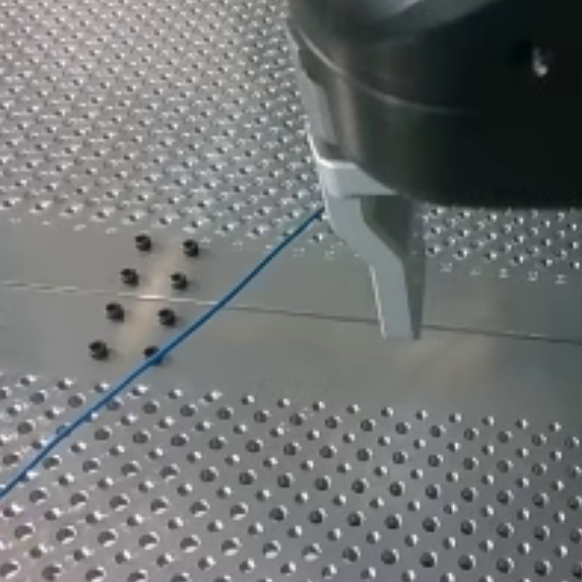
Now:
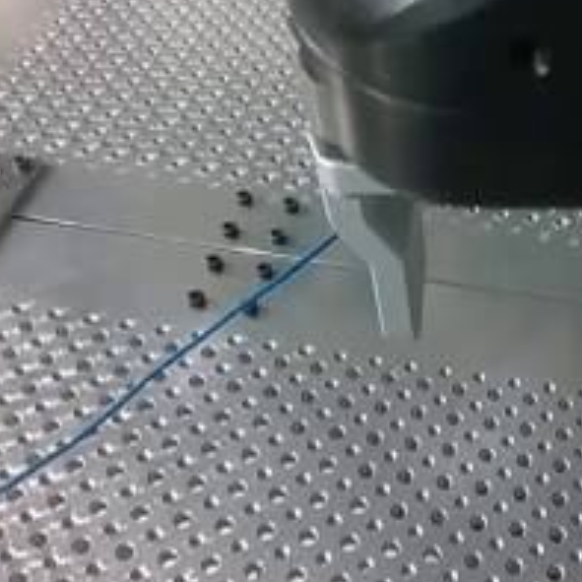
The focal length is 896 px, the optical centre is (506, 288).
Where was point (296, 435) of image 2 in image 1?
[206, 483]
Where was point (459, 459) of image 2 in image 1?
[370, 495]
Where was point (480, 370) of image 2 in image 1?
[387, 405]
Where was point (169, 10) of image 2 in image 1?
[57, 49]
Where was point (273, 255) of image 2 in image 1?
[174, 300]
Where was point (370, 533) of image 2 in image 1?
[284, 575]
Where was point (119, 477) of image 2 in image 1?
[28, 536]
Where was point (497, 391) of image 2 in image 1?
[405, 424]
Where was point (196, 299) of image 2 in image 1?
[98, 351]
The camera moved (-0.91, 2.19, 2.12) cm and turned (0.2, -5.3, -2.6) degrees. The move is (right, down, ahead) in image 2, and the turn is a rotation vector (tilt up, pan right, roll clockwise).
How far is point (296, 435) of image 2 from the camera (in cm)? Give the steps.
Match in image 1: (206, 483)
Lens distortion: small
Without the rotation = (206, 483) rotated by (-0.2, 5.3, 2.6) degrees = (287, 469)
Disparity in y = 469 − 435 = 34 px
Pixels from centre = 469 − 288 = 181 px
Depth = (focal length × move down − pixels from centre × move ahead) / disparity = (896 × 2.19 − 181 × 2.12) / 34 = (1962.24 − 383.72) / 34 = 1578.52 / 34 = 46.4 cm
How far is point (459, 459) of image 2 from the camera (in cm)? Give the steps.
Match in image 1: (370, 495)
Lens distortion: small
Without the rotation = (370, 495) rotated by (-0.2, 5.3, 2.6) degrees = (445, 492)
Disparity in y = 492 − 459 = 33 px
Pixels from centre = 492 − 288 = 204 px
Depth = (focal length × move down − pixels from centre × move ahead) / disparity = (896 × 2.19 − 204 × 2.12) / 33 = (1962.24 − 432.48) / 33 = 1529.76 / 33 = 46.4 cm
